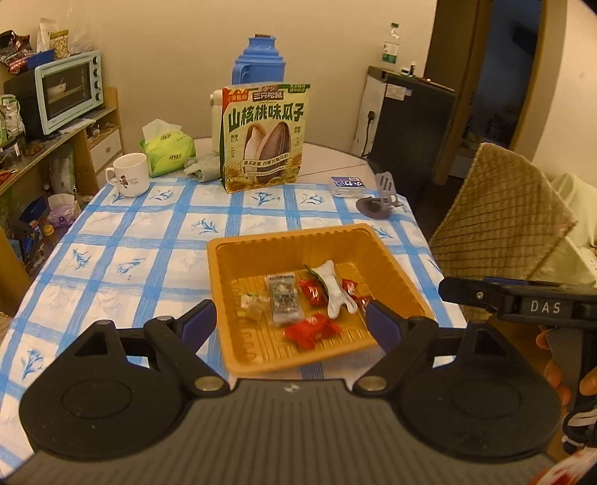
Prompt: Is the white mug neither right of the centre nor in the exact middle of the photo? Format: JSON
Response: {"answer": "yes"}

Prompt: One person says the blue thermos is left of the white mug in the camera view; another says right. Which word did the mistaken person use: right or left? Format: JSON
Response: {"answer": "left"}

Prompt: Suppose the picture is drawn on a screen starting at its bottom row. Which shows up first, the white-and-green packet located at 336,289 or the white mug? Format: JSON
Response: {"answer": "the white-and-green packet"}

